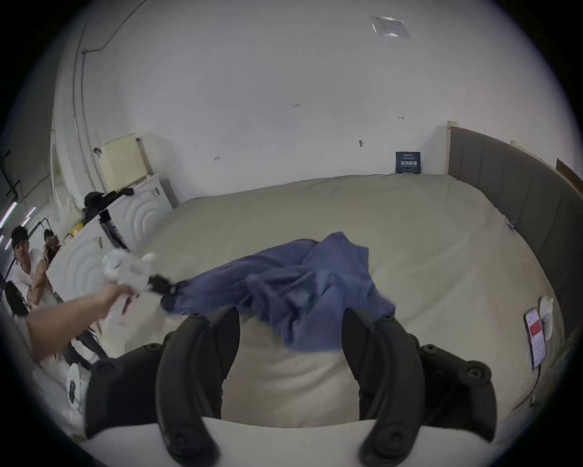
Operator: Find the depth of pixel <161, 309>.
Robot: It's 40.1 centimeters away.
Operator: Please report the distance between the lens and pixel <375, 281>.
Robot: Roughly 35.6 centimeters from the viewpoint.
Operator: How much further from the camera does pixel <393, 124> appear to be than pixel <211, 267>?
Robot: Roughly 24.1 centimeters.
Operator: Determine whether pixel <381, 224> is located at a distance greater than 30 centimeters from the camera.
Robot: Yes.
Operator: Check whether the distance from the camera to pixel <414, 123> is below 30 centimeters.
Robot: No.
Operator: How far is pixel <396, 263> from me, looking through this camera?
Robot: Somewhere near 37.6 centimeters.
